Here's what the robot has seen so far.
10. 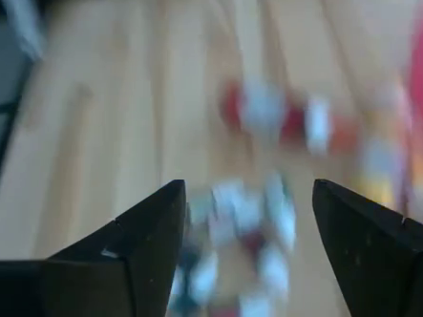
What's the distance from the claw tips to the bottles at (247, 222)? About 0.136 m.
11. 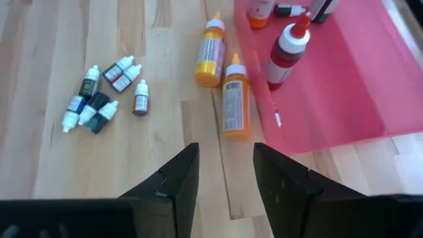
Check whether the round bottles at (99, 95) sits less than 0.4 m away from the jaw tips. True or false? True.
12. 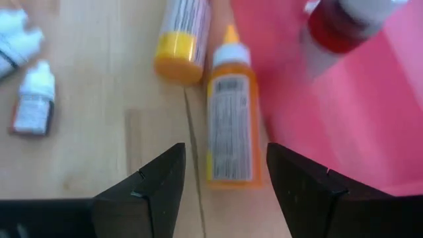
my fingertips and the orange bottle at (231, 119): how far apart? About 0.025 m.
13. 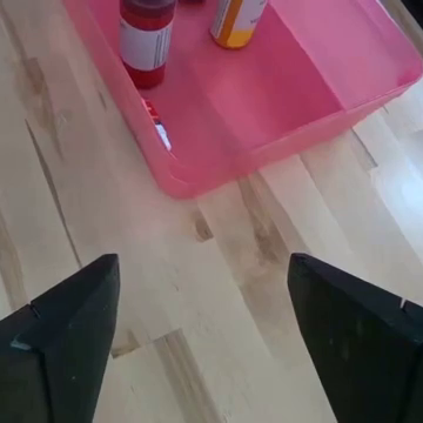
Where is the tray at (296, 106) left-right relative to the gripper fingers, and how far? Right by 0.083 m.
